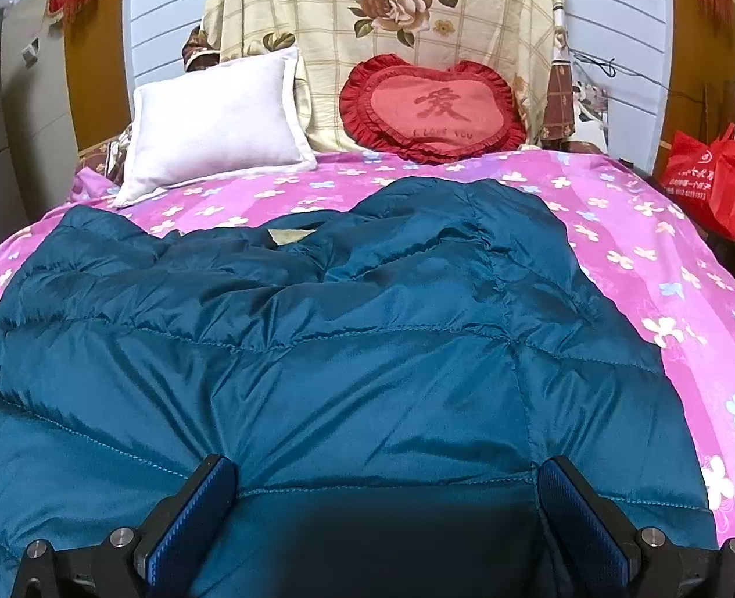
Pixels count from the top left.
What's the camera's distance to the red heart cushion at pixel (x=432, y=110)? [metres] Number only.
0.773
Find the depth of the white pillow at pixel (x=216, y=120). [metres] Number only.
0.643
Which of these is closer to the viewer: the spot at (x=234, y=363) or the spot at (x=230, y=588)?
spot at (x=230, y=588)
Estimate how far from the lens the spot at (x=427, y=536) is. [metres] Number only.
0.083
The spot at (x=437, y=566) is how far from the camera? [metres] Number only.
0.076
